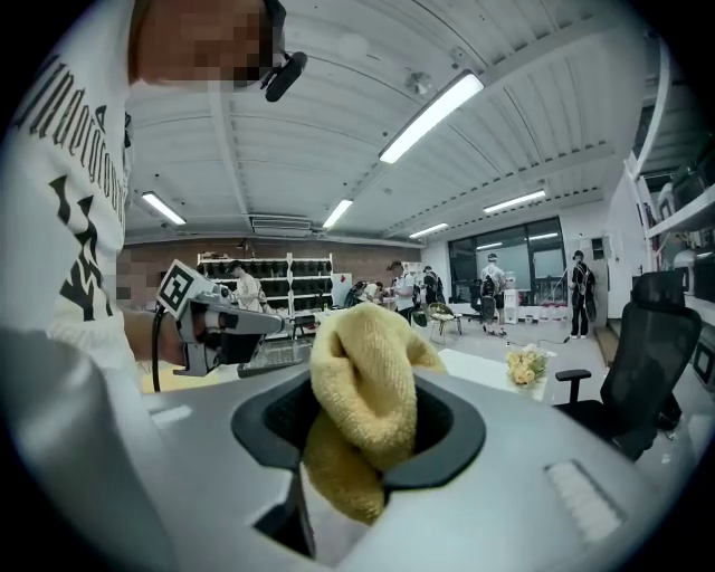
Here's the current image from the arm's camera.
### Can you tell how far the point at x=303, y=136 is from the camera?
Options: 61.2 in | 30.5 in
61.2 in

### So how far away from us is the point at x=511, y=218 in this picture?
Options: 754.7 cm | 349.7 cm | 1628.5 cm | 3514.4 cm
349.7 cm

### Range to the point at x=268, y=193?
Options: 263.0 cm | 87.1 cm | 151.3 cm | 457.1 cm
263.0 cm

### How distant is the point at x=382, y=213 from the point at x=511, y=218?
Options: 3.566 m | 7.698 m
3.566 m

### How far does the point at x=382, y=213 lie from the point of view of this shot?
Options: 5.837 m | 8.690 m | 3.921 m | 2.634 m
3.921 m

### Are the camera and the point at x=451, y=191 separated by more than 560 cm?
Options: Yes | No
No

